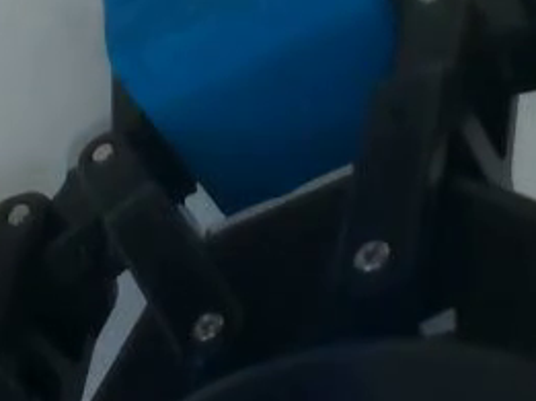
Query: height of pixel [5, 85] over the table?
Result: 0.0 cm
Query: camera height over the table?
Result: 26.9 cm
